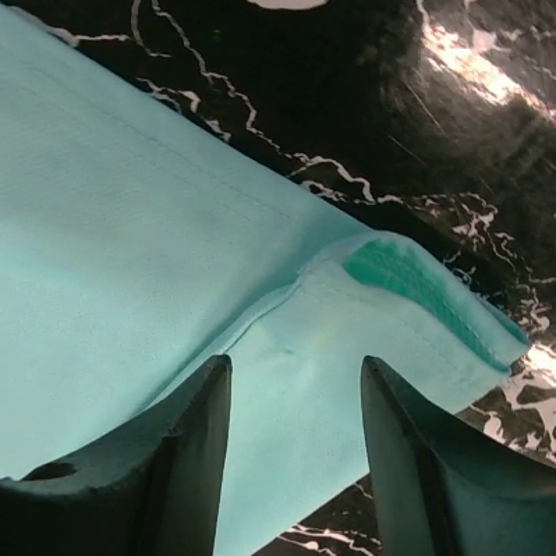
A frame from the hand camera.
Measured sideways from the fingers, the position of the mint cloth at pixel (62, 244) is 75 millimetres left.
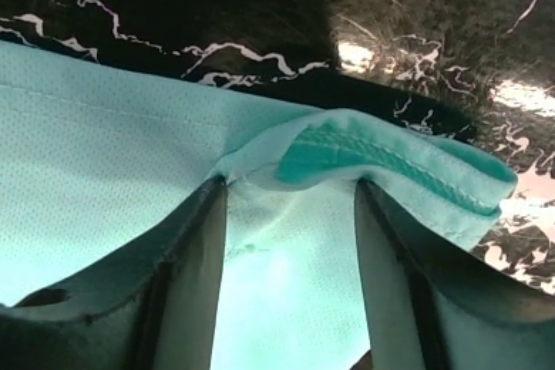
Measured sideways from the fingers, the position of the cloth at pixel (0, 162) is 69 millimetres left.
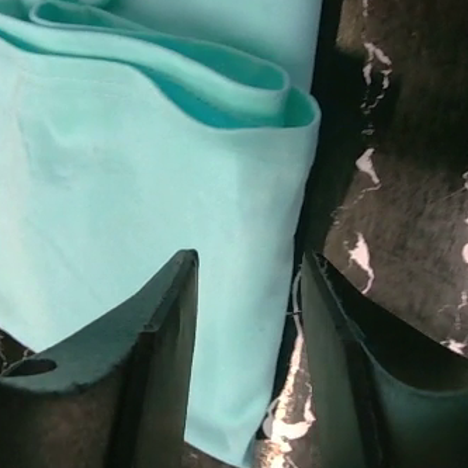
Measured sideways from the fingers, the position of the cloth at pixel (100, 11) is 49 millimetres left.
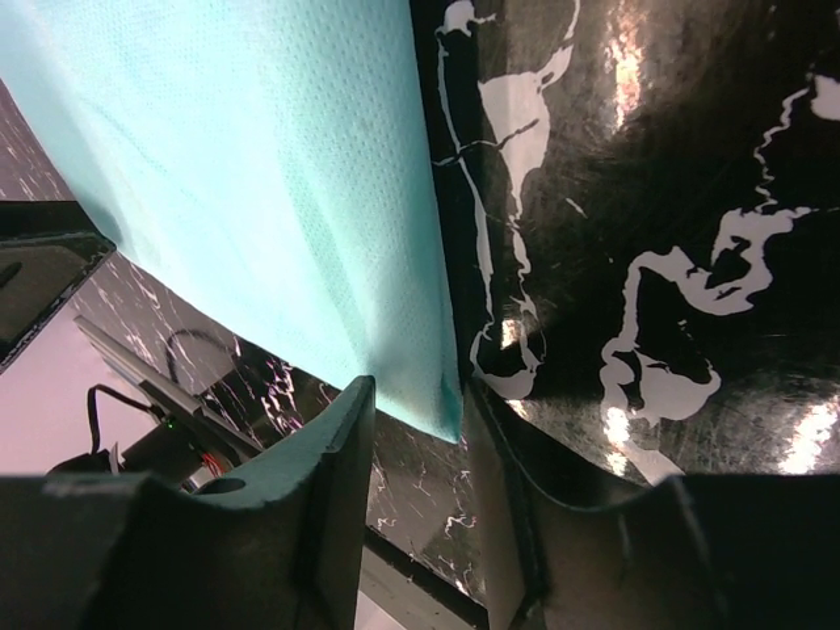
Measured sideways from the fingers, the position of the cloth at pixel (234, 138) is 42 millimetres left.
